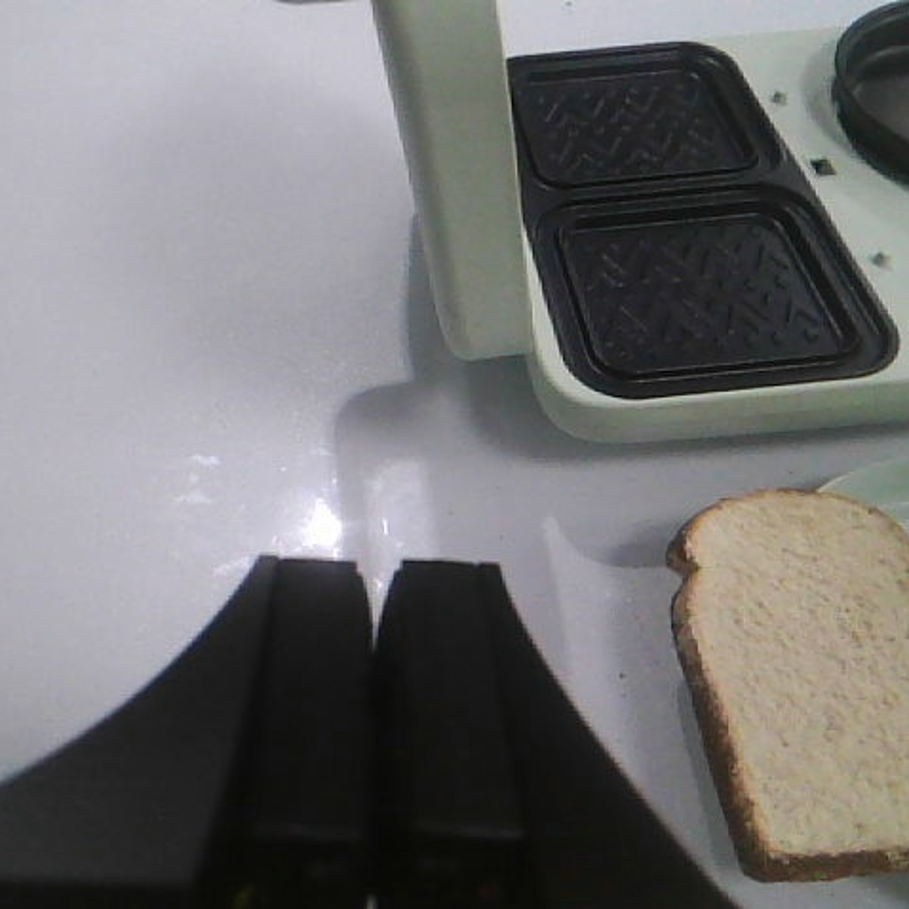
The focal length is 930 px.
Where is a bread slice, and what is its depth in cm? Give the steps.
Pixel: (831, 674)
Edges: (814, 494), (850, 874)
Size in pixels = √((850 - 814)² + (874 - 494)²) = 382 px
Physical size ≈ 13.8 cm
Distance from the camera = focal length × physical size / size in pixels = 930 × 13.8 / 382 = 33.6 cm
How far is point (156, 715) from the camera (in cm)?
8.1
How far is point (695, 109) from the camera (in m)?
0.498
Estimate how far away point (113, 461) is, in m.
0.439
